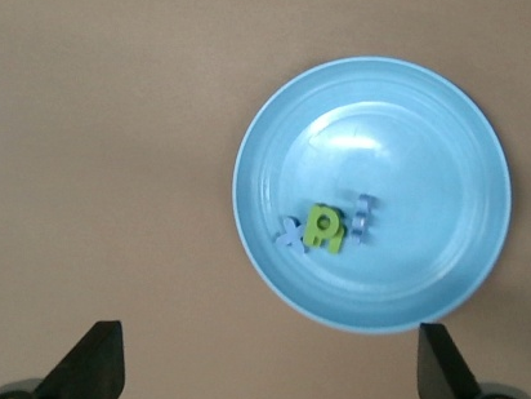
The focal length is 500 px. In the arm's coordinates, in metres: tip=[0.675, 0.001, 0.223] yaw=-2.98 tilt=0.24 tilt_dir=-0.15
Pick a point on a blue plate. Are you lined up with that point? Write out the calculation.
Blue plate: pixel (379, 127)
Going straight down, the gripper lands at: (355, 240)
Gap right in the image: about 0.019 m
Gap up in the image: about 0.083 m
Image right, in the arm's axes = (cos(yaw), sin(yaw)) = (cos(-2.98), sin(-2.98)) = (-0.987, -0.161)
Image up, in the arm's axes = (-sin(yaw), cos(yaw)) = (0.161, -0.987)
Move = gap right * image right + gap up * image up = 0.019 * (-0.987, -0.161) + 0.083 * (0.161, -0.987) = (-0.005, -0.085) m
New position = tip + move = (0.675, 0.001) + (-0.005, -0.085) = (0.670, -0.084) m
Distance to move = sqrt((-0.005)^2 + (-0.085)^2) = 0.085 m
Lined up (within 0.02 m)? 0.085 >= 0.02, so no
